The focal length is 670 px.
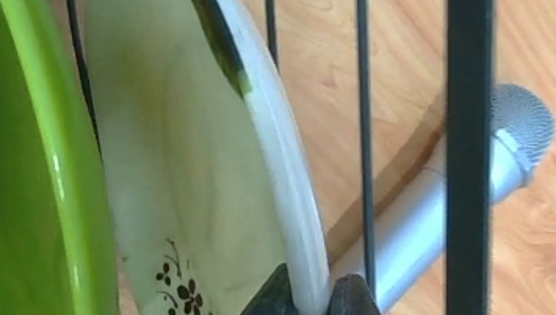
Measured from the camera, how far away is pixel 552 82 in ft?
1.224

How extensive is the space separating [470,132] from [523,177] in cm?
17.7

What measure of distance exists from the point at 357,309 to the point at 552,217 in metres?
0.319

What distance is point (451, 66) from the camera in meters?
0.155

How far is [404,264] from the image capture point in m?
0.301

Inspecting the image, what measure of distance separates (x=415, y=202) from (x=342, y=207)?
0.036 meters

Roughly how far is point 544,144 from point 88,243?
25.3 cm

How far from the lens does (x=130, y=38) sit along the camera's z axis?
0.629 feet

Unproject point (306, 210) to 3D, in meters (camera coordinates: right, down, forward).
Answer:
(0.005, 0.009, 0.116)

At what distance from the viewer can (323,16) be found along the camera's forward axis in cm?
30.2

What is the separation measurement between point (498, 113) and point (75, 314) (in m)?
0.237

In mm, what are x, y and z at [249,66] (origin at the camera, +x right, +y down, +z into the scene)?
(-5, -16, 120)

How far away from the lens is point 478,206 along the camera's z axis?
0.153m

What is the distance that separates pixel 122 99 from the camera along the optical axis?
8.21 inches

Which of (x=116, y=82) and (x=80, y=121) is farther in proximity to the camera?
(x=116, y=82)

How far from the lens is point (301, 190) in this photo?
0.382ft

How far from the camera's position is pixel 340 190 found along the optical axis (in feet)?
1.048

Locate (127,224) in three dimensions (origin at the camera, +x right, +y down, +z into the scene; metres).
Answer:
(-0.049, 0.023, 0.228)
